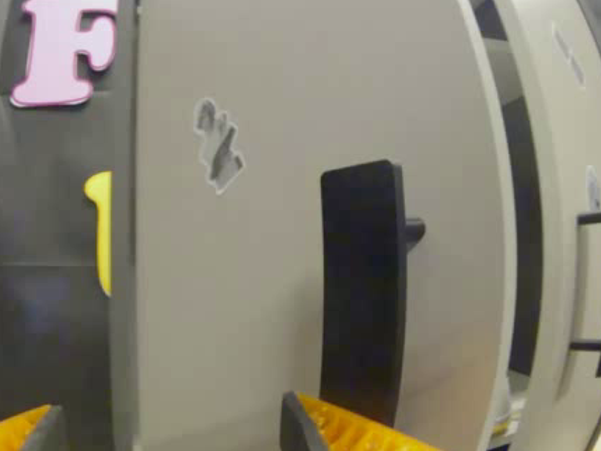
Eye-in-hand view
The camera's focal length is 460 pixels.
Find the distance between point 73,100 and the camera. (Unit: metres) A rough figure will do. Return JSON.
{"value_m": 0.90}
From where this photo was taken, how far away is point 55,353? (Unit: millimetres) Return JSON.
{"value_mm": 818}
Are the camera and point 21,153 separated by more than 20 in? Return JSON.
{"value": true}
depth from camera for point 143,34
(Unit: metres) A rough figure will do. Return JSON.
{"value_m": 0.35}
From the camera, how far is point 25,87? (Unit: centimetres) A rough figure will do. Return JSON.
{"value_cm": 87}
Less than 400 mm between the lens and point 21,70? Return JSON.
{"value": false}
